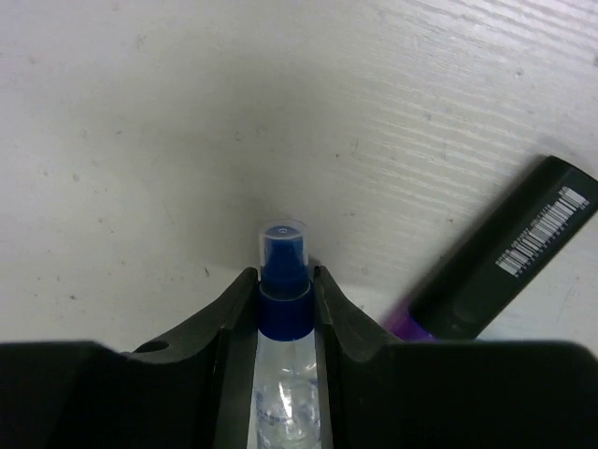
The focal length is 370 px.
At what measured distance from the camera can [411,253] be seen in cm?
14.1

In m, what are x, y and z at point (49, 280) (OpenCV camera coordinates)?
(-0.118, 0.025, 0.171)

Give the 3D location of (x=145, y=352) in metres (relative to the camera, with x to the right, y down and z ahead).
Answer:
(-0.029, 0.024, 0.069)

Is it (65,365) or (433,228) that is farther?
(433,228)

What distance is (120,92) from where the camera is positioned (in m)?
0.131

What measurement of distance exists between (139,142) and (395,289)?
11.4 centimetres

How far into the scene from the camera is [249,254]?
0.151m

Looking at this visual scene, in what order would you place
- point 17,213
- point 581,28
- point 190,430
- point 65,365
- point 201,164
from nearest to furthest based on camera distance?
point 65,365 → point 190,430 → point 581,28 → point 201,164 → point 17,213

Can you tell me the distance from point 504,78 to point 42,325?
0.227 metres

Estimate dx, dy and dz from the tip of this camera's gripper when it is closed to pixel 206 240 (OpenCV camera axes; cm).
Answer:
(-3.4, -1.4, 0.2)

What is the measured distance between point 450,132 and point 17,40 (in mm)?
154

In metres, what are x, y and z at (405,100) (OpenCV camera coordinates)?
(0.034, -0.041, 0.120)

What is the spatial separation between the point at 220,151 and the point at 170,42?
39mm

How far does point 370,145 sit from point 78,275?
14.1cm

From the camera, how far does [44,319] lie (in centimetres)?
18.2

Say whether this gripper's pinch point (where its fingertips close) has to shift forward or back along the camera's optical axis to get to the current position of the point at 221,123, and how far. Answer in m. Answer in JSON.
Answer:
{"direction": "back", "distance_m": 0.018}

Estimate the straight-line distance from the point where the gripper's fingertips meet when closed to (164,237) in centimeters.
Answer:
5.4

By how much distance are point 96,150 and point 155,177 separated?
0.025 metres

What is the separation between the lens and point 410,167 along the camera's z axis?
0.420ft

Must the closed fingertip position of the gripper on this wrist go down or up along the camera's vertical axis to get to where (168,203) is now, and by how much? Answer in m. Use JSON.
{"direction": "up", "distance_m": 0.029}

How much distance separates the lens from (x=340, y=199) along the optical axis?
136 mm

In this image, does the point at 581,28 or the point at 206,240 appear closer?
the point at 581,28

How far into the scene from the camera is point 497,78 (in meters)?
0.113

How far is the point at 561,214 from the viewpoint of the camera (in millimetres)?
116

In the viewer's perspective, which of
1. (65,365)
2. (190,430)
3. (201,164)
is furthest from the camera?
(201,164)

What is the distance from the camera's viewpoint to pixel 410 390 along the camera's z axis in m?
0.032
